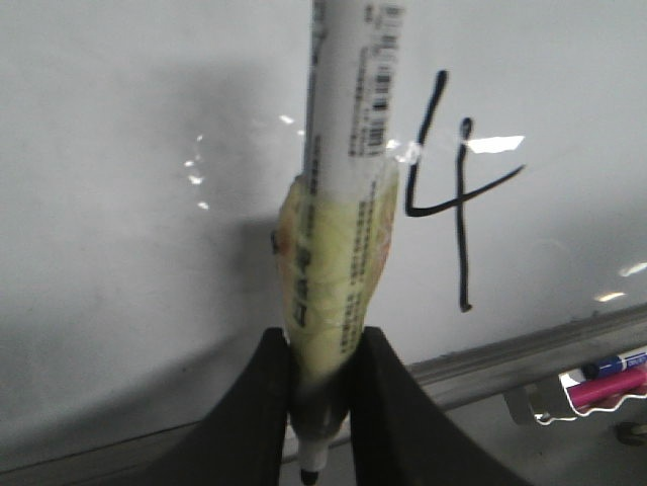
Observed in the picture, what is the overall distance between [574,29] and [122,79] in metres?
0.141

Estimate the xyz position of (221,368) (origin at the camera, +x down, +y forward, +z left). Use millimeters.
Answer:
(40, 139, 28)

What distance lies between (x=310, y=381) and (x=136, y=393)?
53 mm

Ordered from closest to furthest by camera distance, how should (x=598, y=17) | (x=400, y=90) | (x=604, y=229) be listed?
(x=400, y=90), (x=598, y=17), (x=604, y=229)

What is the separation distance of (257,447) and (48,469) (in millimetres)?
87

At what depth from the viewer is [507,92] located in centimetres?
16.0

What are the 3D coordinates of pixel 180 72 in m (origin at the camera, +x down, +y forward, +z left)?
(-0.036, 0.119, 0.034)

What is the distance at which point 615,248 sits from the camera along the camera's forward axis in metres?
0.201

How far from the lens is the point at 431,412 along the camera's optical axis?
8.0 centimetres

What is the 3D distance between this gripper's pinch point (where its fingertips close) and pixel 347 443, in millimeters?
40

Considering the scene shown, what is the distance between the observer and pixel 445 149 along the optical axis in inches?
6.08

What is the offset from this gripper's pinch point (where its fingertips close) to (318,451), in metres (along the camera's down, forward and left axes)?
(0.020, 0.001, 0.001)

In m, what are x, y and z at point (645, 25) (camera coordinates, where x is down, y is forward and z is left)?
(-0.070, 0.179, -0.115)

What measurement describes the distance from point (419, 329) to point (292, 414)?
0.215ft

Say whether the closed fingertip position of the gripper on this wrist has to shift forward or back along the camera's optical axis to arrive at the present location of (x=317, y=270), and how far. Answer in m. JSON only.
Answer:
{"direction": "back", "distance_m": 0.023}

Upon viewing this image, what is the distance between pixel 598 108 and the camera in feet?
0.586

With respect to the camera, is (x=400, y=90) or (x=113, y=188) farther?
(x=400, y=90)

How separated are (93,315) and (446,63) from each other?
11.8 cm

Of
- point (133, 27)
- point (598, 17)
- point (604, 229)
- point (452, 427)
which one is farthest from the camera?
point (604, 229)

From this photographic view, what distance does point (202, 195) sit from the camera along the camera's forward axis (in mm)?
127

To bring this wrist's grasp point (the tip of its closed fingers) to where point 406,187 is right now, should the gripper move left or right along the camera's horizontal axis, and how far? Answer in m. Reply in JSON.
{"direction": "right", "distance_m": 0.026}

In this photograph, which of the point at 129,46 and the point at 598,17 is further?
the point at 598,17

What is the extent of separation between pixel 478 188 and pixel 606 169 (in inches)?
2.38

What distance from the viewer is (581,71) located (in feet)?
0.560

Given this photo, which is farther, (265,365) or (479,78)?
(479,78)

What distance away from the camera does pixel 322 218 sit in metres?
0.088

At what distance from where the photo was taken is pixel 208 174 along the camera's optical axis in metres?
0.126
